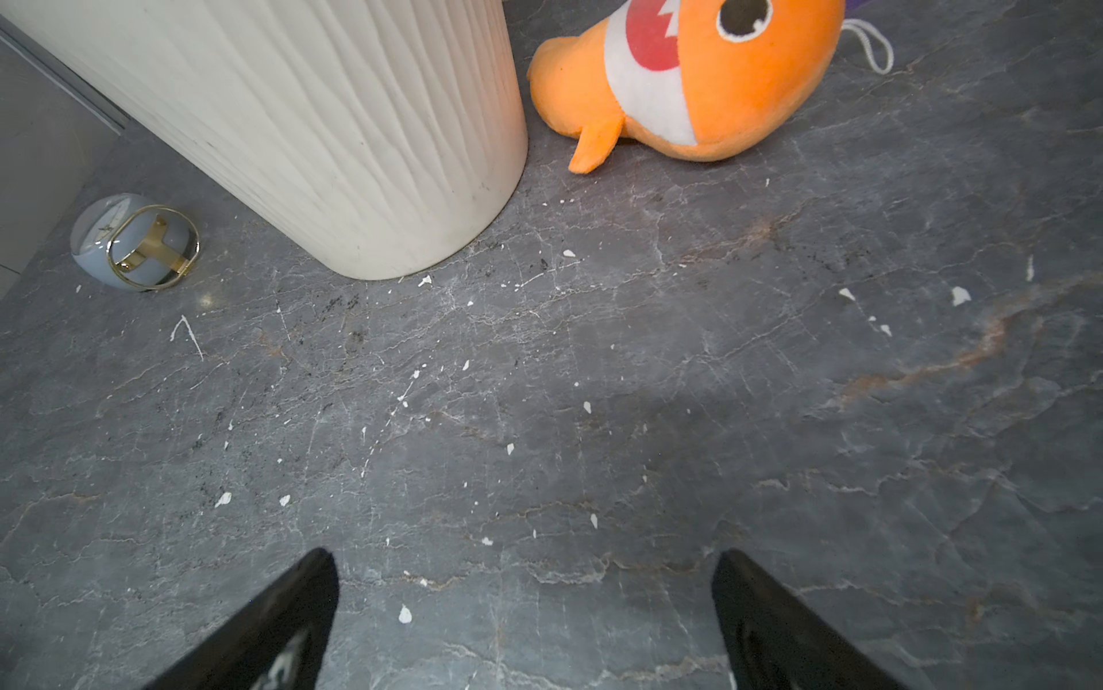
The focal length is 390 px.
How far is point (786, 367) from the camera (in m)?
0.20
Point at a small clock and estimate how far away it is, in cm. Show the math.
Position in the image: (133, 242)
Endpoints: (117, 288), (152, 201)
Apparent size = sqrt((152 - 117)^2 + (288 - 201)^2) = 94 px
Actual size: about 8.5 cm
Depth = focal length * actual size / apparent size = 390 * 8.5 / 94 = 35.3 cm
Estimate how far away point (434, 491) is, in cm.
22.8
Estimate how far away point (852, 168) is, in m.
0.24
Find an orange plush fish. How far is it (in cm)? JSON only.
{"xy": [687, 79], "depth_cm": 20.5}
